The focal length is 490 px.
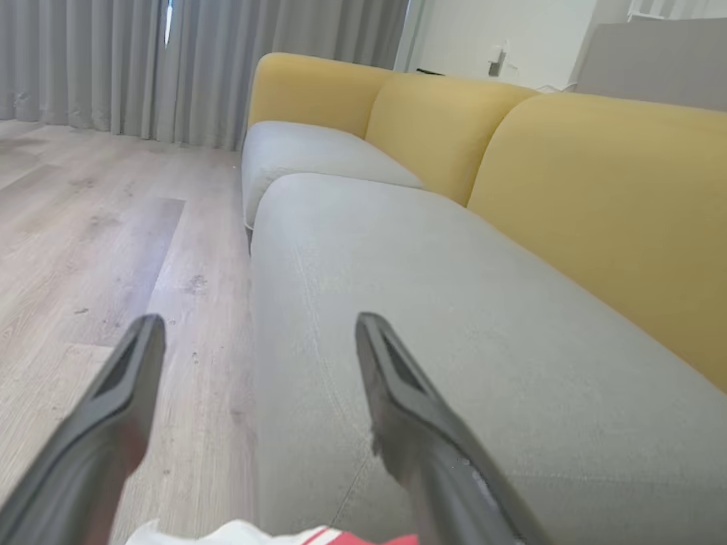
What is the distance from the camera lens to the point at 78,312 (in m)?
1.053

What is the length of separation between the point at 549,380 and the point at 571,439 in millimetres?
81

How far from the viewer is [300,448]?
48.7cm

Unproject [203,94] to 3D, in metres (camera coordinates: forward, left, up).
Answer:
(3.062, 1.021, 1.158)

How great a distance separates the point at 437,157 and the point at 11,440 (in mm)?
1461

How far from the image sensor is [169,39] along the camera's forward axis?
9.483 feet

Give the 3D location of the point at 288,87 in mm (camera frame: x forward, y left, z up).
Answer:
(2410, 367, 909)

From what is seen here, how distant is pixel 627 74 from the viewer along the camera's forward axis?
148.7cm

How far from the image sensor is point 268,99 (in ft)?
7.948

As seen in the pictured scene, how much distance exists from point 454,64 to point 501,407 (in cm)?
225.5

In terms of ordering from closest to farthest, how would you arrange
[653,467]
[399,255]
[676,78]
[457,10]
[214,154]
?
[653,467] < [399,255] < [676,78] < [457,10] < [214,154]

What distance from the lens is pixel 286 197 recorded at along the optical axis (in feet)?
3.810

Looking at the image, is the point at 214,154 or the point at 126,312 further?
the point at 214,154

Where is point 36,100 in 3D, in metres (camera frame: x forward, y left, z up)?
(2.801, 2.068, 1.122)

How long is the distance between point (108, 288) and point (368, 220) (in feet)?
2.334

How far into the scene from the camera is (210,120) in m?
3.127

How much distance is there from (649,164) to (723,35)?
1.705 feet

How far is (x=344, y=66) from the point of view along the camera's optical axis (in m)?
2.459

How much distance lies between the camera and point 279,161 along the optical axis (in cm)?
155.0

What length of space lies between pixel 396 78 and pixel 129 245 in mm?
1485

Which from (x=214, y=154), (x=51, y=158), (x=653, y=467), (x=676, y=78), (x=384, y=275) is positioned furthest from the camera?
(x=214, y=154)

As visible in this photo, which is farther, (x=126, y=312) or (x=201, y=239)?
(x=201, y=239)

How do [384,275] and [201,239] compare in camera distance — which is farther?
[201,239]
